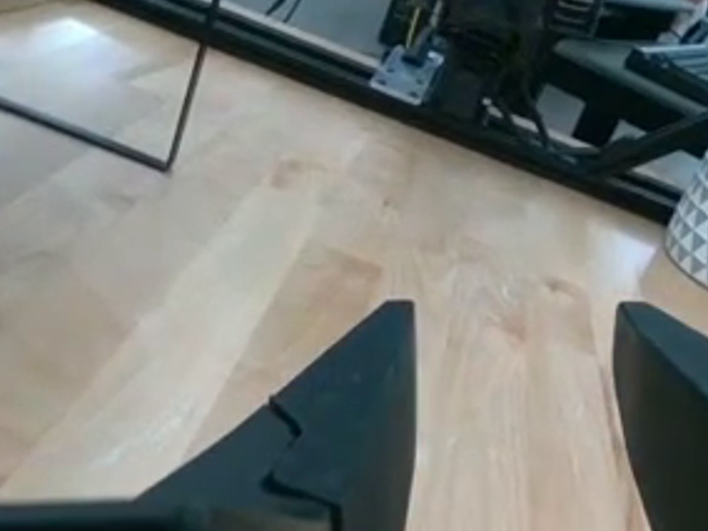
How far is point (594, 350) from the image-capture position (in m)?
0.479

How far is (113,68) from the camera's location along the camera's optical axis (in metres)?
0.619

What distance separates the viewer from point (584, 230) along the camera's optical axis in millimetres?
641

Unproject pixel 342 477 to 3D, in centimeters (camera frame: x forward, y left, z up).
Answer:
(6.4, 0.1, -1.6)

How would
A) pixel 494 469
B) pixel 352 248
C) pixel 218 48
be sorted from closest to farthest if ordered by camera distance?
pixel 494 469
pixel 352 248
pixel 218 48

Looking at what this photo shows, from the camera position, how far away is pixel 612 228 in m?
0.669

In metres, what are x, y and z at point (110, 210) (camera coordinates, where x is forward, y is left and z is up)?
(0.446, 0.127, 0.030)

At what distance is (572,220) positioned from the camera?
0.655 meters

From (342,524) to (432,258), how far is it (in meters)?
0.457

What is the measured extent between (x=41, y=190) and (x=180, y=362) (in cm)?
14.8

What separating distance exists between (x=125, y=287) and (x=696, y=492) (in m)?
0.339

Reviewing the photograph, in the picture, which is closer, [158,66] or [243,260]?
[243,260]

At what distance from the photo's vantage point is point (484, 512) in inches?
13.00

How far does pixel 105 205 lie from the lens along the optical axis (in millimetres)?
449

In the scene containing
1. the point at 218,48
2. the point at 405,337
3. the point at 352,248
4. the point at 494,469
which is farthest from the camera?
the point at 218,48

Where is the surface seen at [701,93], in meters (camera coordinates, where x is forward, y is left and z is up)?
(0.938, -0.429, 0.211)

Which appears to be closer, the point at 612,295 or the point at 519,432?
the point at 519,432

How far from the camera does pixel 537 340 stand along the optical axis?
46.9 centimetres

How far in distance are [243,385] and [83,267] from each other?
9.9 cm

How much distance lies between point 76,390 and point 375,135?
40.1 cm

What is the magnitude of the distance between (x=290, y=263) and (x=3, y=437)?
0.192 meters

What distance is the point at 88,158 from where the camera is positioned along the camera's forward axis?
0.489 meters
